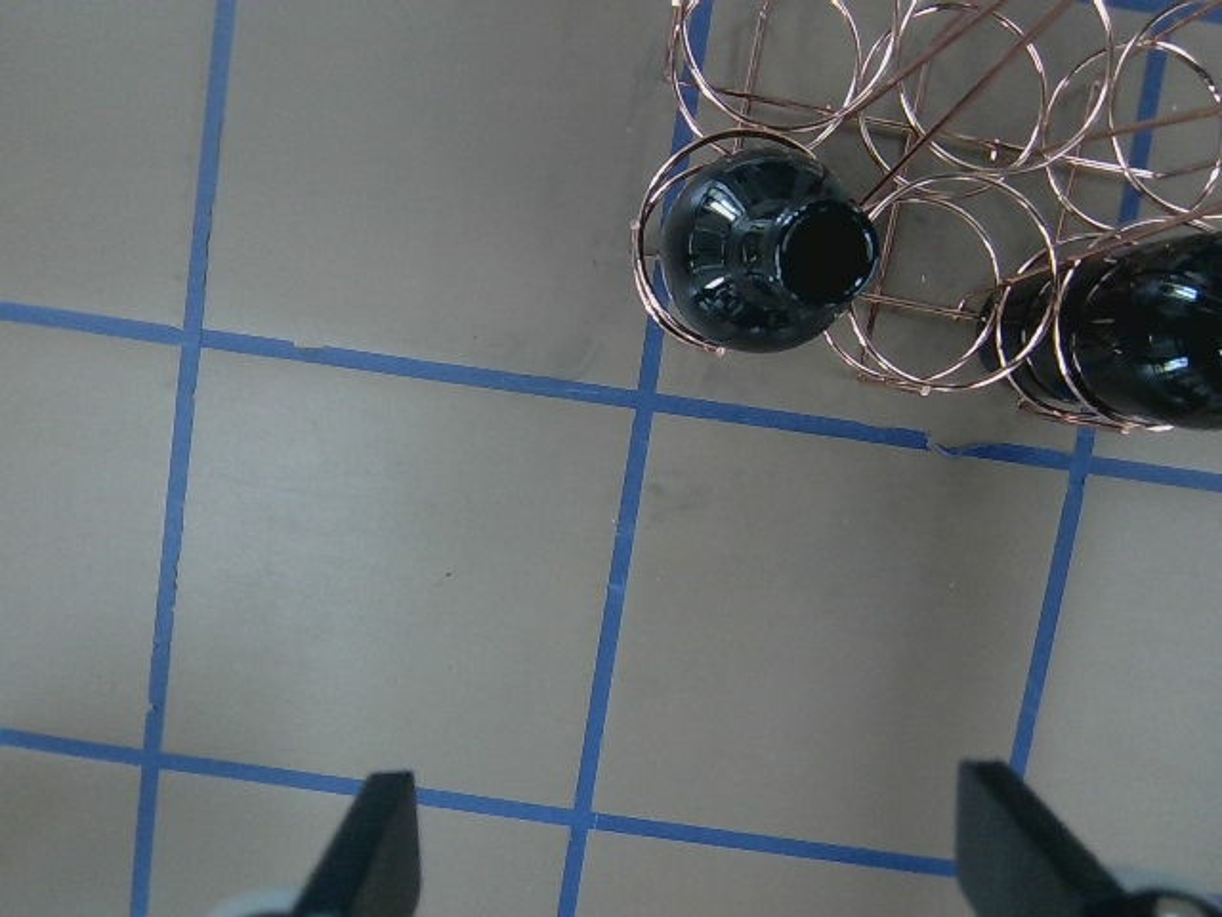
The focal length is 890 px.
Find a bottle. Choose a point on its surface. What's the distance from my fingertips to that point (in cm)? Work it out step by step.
Where the fingertips would meet: pixel (680, 778), depth ≈ 16.0 cm
Bottle: pixel (770, 249), depth ≈ 22.2 cm
Ahead = object depth - fingertip depth = 22.2 - 16.0 = 6.2 cm
Right of the fingertips ≈ 2.7 cm
Down from the fingertips ≈ -11.0 cm
Straight-line distance = √(ahead² + right² + down²) = √(6.2² + 2.7² + (-11.0)²) = 12.9 cm
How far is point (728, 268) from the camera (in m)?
0.287
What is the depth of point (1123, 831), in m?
0.501
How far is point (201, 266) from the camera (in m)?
0.470
